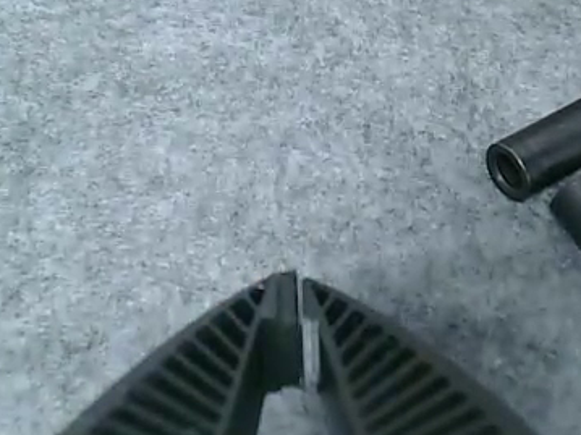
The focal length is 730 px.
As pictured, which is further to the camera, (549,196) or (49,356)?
(549,196)

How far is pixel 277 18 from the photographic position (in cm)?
23.7

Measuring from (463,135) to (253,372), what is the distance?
13.0cm

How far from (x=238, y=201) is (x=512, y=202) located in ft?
0.26

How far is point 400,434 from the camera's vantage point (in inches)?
3.62

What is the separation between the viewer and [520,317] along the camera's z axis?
19.1cm

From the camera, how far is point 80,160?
0.692 ft

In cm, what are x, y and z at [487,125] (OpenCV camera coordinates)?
(6.0, -2.8, 21.8)

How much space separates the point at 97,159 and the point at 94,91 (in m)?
0.02

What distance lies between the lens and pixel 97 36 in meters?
0.23

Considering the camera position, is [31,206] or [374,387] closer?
[374,387]

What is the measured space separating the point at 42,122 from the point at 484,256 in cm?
13.2

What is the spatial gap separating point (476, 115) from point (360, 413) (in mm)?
145

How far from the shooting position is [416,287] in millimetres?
194

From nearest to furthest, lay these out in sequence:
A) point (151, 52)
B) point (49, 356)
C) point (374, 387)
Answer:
point (374, 387), point (49, 356), point (151, 52)

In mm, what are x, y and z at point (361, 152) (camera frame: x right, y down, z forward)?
(21, -19, 213)

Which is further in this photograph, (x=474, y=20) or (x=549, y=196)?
(x=474, y=20)

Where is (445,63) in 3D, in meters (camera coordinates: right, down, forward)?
(0.050, -0.049, 0.229)

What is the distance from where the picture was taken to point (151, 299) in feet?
0.63

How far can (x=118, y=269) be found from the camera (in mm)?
196

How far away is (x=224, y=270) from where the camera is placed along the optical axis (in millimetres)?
196

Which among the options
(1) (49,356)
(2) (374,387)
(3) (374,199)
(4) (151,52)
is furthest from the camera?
(4) (151,52)
